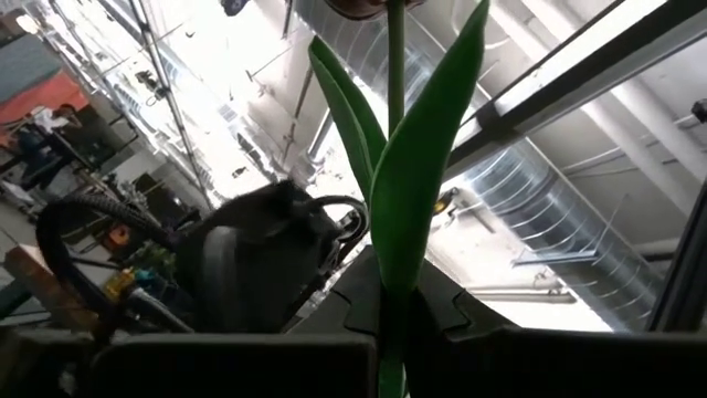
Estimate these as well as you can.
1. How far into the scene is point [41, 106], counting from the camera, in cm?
457.9 cm
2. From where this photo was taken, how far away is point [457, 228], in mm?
3788 mm
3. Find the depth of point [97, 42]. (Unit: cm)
469.5 cm
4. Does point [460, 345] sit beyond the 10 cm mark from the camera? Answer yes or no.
No
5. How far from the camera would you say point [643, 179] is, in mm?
2063 mm
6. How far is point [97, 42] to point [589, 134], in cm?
572.9 cm
